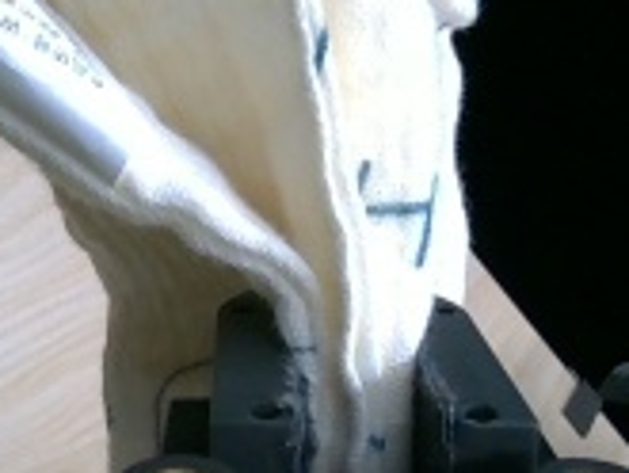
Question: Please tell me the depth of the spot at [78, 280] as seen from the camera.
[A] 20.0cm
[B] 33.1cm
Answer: [B]

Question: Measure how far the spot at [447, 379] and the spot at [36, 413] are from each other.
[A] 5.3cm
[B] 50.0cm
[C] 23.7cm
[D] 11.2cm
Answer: [C]

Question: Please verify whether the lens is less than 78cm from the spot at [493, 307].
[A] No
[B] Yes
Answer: [B]

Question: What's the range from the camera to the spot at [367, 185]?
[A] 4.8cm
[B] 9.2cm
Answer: [B]

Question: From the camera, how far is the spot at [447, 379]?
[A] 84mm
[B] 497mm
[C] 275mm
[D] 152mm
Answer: [A]

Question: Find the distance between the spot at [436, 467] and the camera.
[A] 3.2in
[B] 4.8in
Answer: [A]

